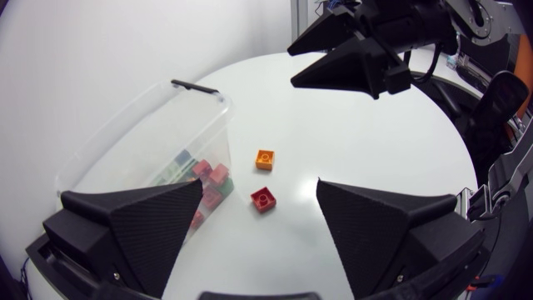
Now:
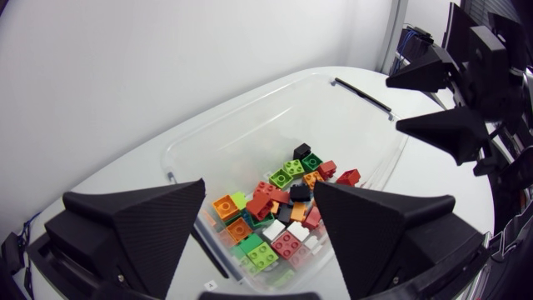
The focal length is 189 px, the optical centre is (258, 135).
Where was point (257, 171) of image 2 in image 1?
[142, 182]
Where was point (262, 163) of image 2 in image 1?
[143, 174]
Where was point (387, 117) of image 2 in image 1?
[216, 99]
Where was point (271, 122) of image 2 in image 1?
[129, 138]
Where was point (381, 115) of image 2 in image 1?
[210, 99]
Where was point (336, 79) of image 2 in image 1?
[173, 81]
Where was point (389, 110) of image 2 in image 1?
[215, 91]
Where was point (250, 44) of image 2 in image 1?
[144, 68]
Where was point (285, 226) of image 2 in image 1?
hidden
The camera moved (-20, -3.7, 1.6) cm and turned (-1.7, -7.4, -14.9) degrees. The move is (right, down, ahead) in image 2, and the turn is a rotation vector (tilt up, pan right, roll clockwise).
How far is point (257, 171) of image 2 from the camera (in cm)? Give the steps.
Same point in image 1: (142, 182)
Lens distortion: too large to triangulate
Depth ≈ 32.6 cm
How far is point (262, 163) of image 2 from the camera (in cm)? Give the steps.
Same point in image 1: (143, 174)
Lens distortion: too large to triangulate
Depth ≈ 32.5 cm
